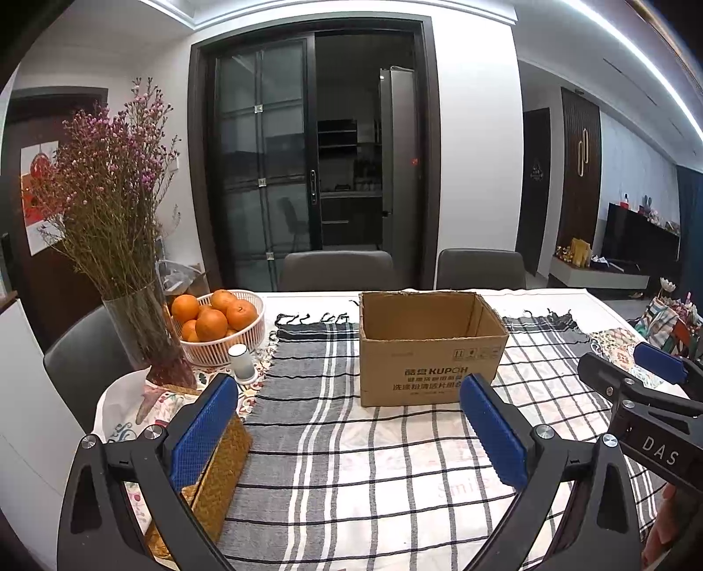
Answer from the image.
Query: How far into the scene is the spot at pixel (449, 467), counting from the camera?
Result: About 32.3 centimetres
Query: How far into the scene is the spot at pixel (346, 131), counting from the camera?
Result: About 305.9 centimetres
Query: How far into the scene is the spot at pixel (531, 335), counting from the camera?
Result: About 59.3 centimetres
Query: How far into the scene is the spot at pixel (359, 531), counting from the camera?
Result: About 24.7 centimetres
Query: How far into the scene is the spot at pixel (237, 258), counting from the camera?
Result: About 181.6 centimetres
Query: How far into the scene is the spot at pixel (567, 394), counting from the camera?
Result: About 39.8 centimetres
